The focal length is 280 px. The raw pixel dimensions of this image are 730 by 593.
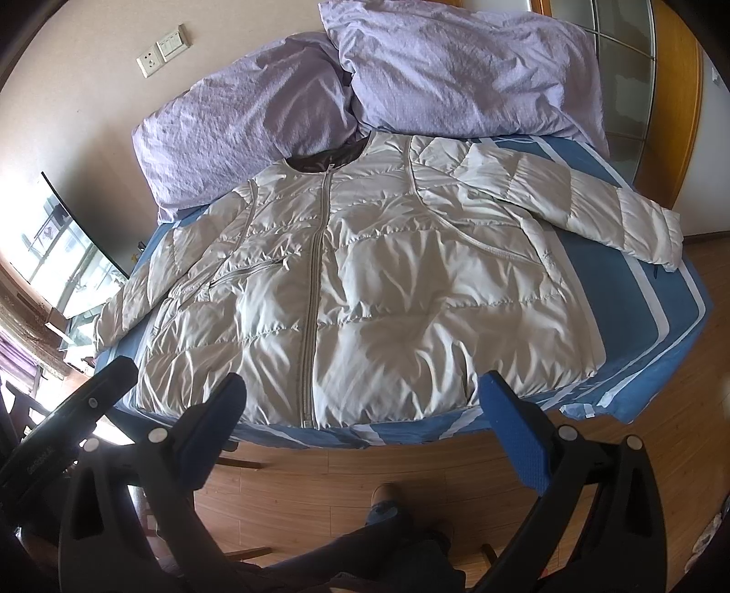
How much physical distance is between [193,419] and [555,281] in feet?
1.00

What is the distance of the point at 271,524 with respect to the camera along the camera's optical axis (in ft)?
2.51

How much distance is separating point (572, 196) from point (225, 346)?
512 mm

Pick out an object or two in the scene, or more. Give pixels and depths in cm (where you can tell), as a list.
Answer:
- shiny cream quilted jacket (388, 292): 26.3 cm
- blue striped bed (648, 329)

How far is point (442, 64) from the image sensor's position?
37.9 centimetres

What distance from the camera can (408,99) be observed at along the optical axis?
444 mm

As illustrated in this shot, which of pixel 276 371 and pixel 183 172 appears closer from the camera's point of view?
pixel 276 371

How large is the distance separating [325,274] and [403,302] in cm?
9.2

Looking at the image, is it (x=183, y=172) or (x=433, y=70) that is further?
(x=183, y=172)

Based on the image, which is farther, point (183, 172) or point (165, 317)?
point (183, 172)

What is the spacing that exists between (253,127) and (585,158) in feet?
2.33

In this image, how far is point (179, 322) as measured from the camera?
319mm

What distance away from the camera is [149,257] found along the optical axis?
1.882ft

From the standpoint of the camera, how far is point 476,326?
22.6cm

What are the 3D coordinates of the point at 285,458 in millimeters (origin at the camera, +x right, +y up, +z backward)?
(-296, -617, -922)

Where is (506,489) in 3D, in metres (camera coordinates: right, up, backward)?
(0.464, -0.621, -0.663)

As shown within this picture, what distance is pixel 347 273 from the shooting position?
0.29 m

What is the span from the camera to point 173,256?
0.43m
